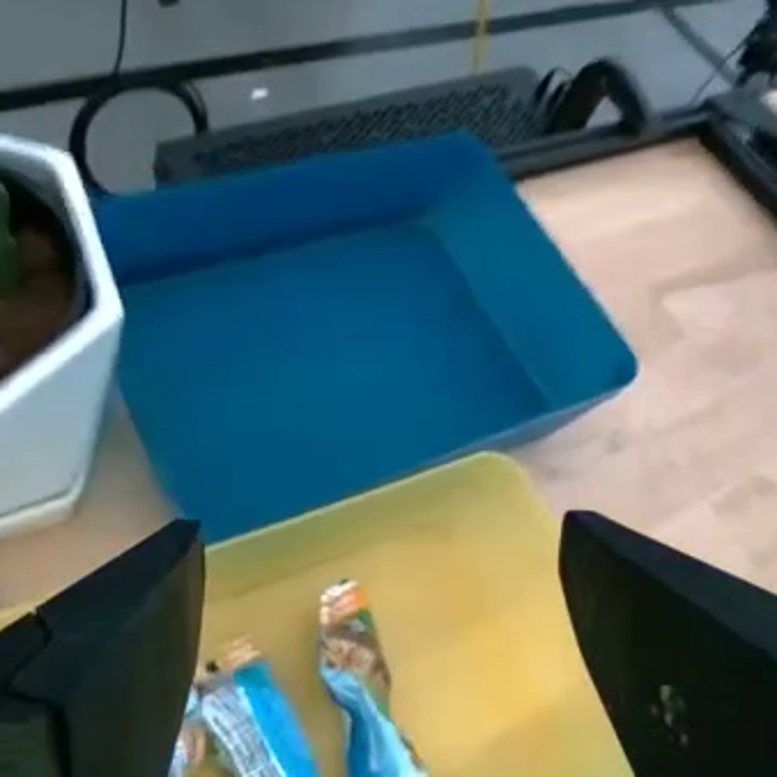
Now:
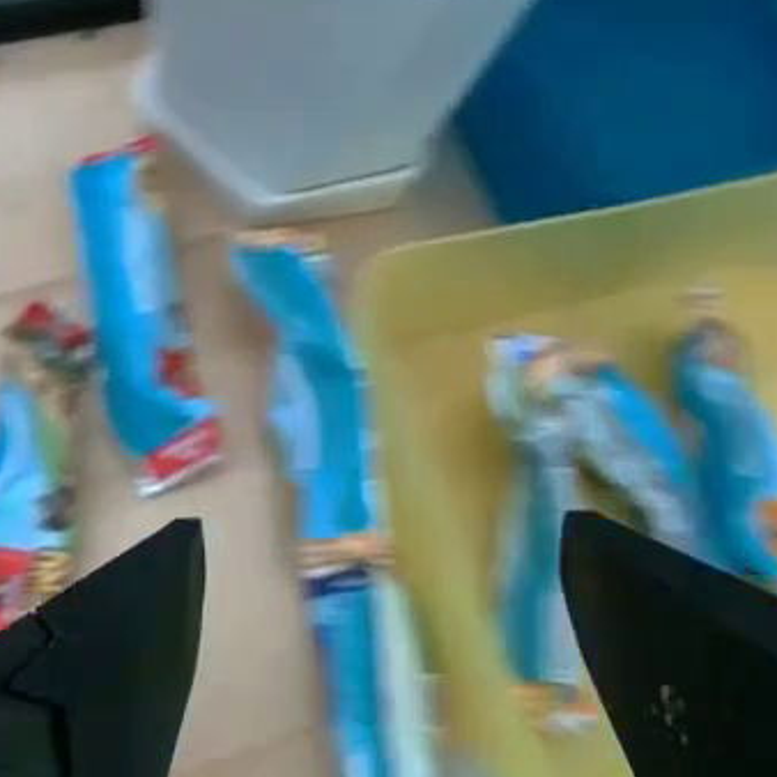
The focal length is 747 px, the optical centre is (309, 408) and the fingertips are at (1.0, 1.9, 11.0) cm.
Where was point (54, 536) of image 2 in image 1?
out of view
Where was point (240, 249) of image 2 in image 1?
out of view
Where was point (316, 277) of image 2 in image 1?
out of view
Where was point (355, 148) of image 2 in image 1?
[6, 485]
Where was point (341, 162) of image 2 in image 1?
out of view
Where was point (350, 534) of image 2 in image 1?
out of view
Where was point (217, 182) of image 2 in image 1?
out of view
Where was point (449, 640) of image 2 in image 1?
out of view
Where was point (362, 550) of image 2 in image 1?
out of view
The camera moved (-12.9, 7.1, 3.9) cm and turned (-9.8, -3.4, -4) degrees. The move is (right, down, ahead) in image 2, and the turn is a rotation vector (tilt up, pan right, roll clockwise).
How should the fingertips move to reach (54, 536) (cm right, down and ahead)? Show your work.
Match in image 1: out of view, so can't triangulate
Estimated depth ≈ 23.4 cm
Right of the camera = (x - centre x) · depth / focal length = (54 - 309) · 23.4 / 747 = -8.0 cm
Down from the camera = (y - centre y) · depth / focal length = (536 - 408) · 23.4 / 747 = 4.0 cm
Offset = (right, down, depth) - fingertips = (-8.0, 4.0, 23.4) - (1.0, 1.9, 11.0) = (-9.0, 2.1, 12.4) cm
Between the fingers? no
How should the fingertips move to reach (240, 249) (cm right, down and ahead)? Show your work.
Match in image 1: out of view, so can't triangulate
Estimated depth ≈ 27.1 cm
Right of the camera = (x - centre x) · depth / focal length = (240 - 309) · 27.1 / 747 = -2.5 cm
Down from the camera = (y - centre y) · depth / focal length = (249 - 408) · 27.1 / 747 = -5.8 cm
Offset = (right, down, depth) - fingertips = (-2.5, -5.8, 27.1) - (1.0, 1.9, 11.0) = (-3.5, -7.7, 16.1) cm
Between the fingers? no
